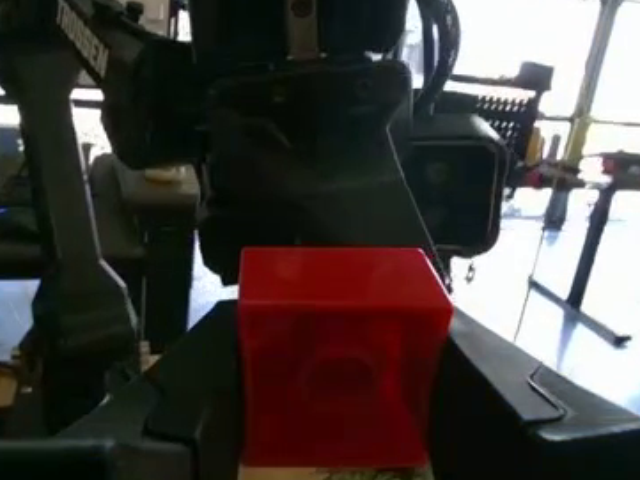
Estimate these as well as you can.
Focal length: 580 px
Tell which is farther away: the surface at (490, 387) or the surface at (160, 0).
the surface at (160, 0)
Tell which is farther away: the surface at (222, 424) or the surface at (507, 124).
the surface at (507, 124)
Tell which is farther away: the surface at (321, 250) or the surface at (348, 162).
the surface at (348, 162)
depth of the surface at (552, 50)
Looks like 397.4 centimeters.
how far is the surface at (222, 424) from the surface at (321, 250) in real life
3.5 centimeters
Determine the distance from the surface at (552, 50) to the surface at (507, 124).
It's about 204.2 centimeters.
